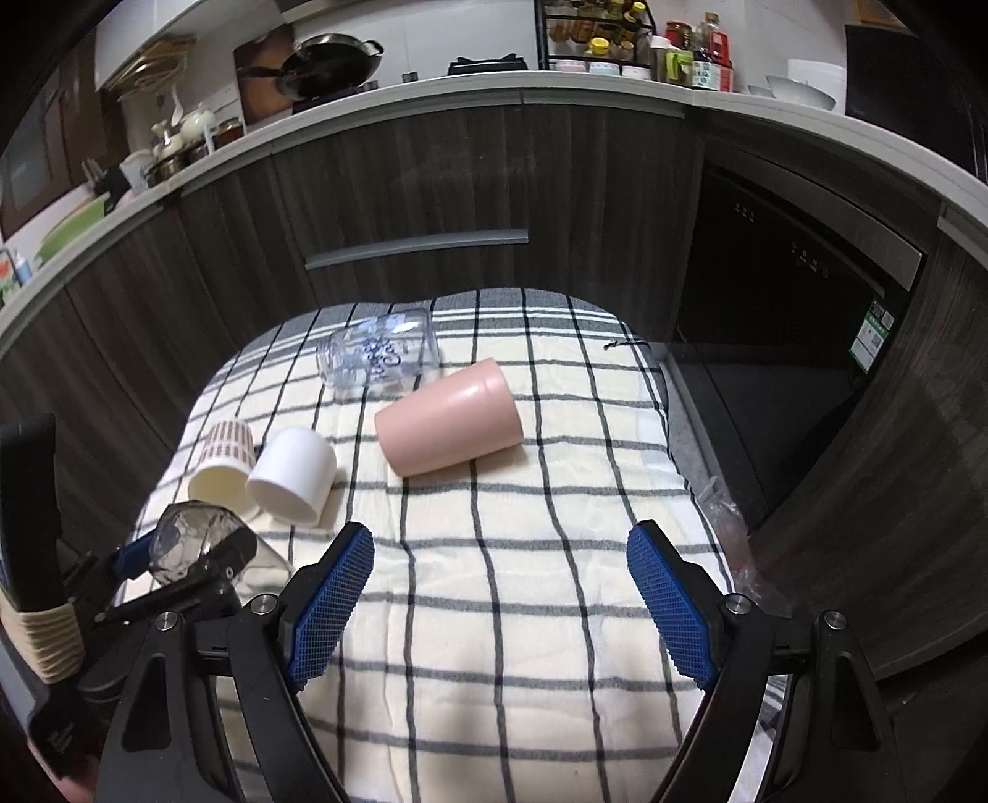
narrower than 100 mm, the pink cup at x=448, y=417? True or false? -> true
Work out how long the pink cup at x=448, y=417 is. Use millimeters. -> 105 mm
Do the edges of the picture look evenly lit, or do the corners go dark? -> The corners go dark
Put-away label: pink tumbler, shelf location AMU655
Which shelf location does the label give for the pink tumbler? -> The label gives shelf location AMU655.
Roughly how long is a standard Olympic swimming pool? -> 50 metres
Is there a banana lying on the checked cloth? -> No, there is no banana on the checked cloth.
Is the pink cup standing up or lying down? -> The pink cup is lying on its side.
